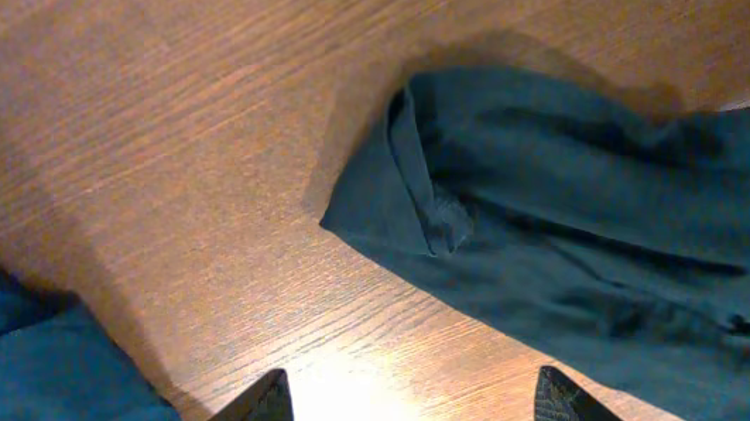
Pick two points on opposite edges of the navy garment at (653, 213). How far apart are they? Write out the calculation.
Actual size ≈ 17.2 cm
Edges: (582, 370), (699, 115)
Size in the image = √((699 − 582)² + (370 − 115)²) = 281 px
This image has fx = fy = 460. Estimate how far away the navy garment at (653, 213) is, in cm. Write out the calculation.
Distance = focal length × actual size ÷ size in the image = 460 × 17.2 ÷ 281 = 28.2 cm
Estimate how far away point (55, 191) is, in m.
0.297
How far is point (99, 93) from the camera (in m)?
0.277
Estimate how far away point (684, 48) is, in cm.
24.8
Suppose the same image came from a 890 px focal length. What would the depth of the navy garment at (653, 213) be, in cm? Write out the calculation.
Distance = focal length × actual size ÷ size in the image = 890 × 17.2 ÷ 281 = 54.5 cm
